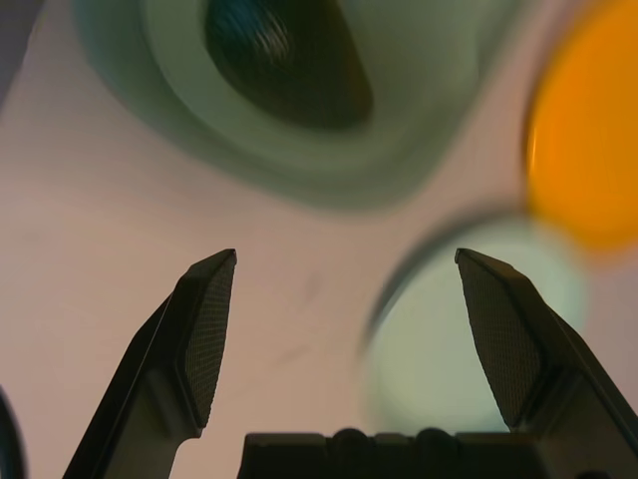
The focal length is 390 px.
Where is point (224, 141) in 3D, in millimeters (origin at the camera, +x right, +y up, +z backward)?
(-46, 51, -205)

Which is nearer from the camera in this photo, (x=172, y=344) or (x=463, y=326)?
(x=172, y=344)

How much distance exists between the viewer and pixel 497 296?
99 millimetres

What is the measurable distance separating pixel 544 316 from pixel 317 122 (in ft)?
0.519

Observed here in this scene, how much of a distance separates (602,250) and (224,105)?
0.300 m

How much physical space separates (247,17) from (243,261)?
127mm

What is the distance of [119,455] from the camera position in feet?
0.214

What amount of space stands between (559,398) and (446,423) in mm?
278

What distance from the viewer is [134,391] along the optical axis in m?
0.073

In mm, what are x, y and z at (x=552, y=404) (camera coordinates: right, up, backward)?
(49, -34, -80)

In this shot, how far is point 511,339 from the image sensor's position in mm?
92

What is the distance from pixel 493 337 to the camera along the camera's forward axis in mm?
101

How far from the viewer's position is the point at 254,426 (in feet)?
0.872

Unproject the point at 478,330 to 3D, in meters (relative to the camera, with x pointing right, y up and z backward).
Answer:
(0.047, -0.026, -0.111)

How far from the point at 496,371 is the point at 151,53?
19.3 centimetres

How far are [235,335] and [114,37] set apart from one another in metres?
0.169

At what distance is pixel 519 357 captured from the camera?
0.088m

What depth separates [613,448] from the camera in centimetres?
6.7

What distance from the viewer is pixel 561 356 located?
78mm
